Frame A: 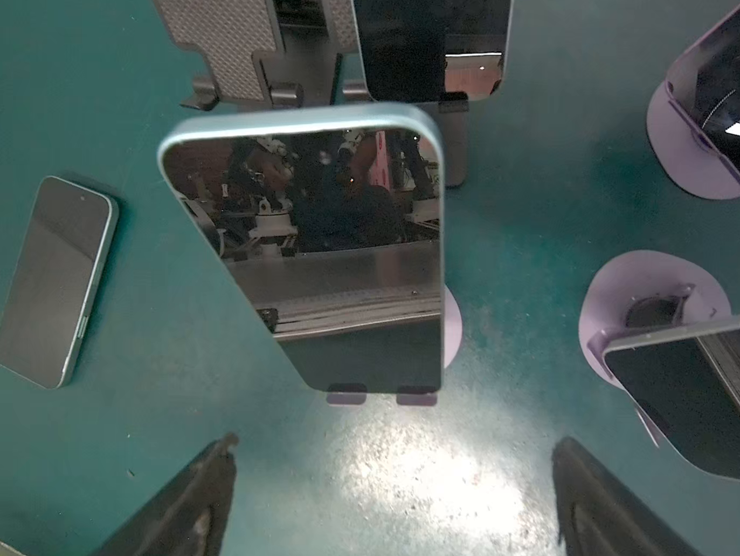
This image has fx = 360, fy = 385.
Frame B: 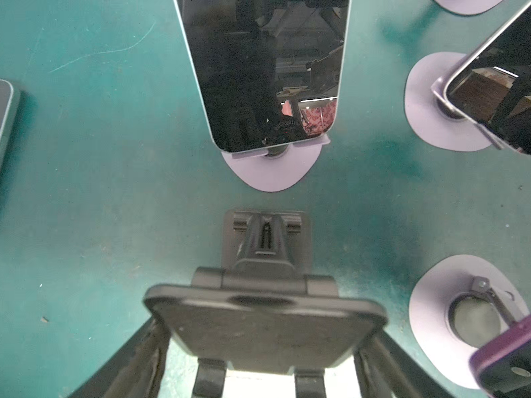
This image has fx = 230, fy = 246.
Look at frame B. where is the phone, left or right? right
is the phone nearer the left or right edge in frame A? left
